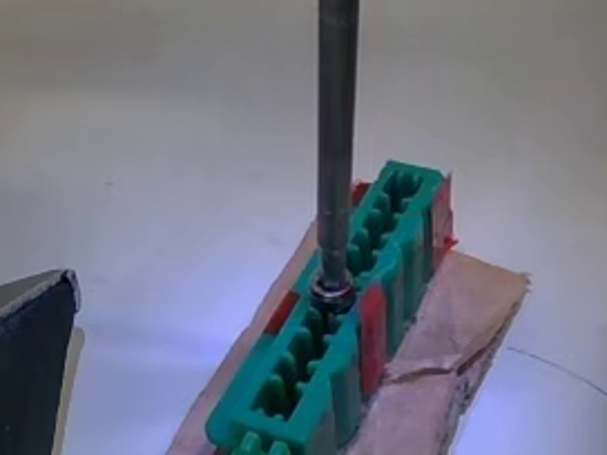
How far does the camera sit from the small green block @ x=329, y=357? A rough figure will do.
4 in
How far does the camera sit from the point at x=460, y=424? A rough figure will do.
4 in
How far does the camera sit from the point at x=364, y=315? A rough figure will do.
4 in
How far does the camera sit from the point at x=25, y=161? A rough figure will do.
5 in
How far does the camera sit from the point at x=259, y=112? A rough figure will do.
6 in
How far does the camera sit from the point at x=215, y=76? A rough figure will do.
6 in
